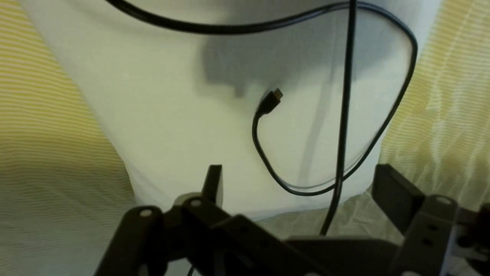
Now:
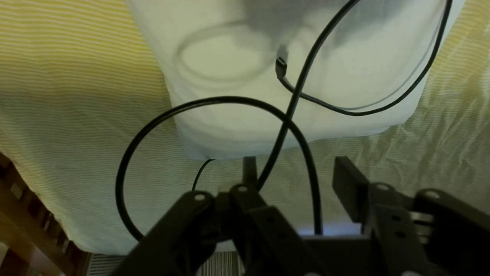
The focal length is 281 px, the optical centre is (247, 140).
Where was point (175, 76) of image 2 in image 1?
[130, 164]
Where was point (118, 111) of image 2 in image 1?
[75, 183]
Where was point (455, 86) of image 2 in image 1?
[408, 153]
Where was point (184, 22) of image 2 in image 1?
[137, 120]
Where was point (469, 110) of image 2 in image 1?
[423, 174]
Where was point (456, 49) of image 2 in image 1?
[404, 122]
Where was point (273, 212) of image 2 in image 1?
on the gripper
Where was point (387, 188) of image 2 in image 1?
on the gripper
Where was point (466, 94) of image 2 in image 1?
[418, 159]
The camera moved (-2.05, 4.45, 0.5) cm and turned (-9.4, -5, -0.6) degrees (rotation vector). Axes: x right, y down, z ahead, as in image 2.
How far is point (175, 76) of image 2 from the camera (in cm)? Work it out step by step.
Same point in image 1: (130, 164)
Lens distortion: small
With the camera's turn undone = (130, 164) rotated by (9.4, 5, 0.6) degrees = (158, 117)
Shift in y = 117 - 76 = 41 px
Pixels from centre = 117 - 140 = -23 px
Depth = (focal length × move down - pixels from centre × move ahead) / shift = (281 × 4.45 - (-23) × 0.5) / 41 = (1250.45 - (-11.5)) / 41 = 1261.95 / 41 = 30.8 cm
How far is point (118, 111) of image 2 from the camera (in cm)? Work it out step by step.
Same point in image 1: (75, 183)
Lens distortion: small
With the camera's turn undone = (75, 183) rotated by (9.4, 5, 0.6) degrees = (109, 134)
Shift in y = 134 - 111 = 23 px
Pixels from centre = 134 - 140 = -6 px
Depth = (focal length × move down - pixels from centre × move ahead) / shift = (281 × 4.45 - (-6) × 0.5) / 23 = (1250.45 - (-3)) / 23 = 1253.45 / 23 = 54.5 cm
